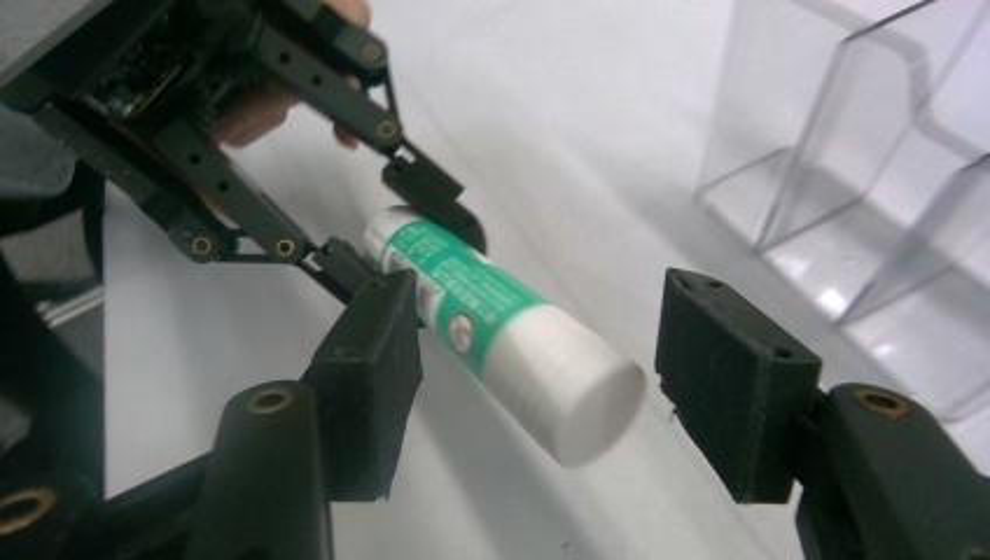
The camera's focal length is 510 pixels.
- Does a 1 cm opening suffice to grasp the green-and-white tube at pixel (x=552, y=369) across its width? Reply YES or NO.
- NO.
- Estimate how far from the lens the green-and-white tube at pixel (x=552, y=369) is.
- 10.6 cm.
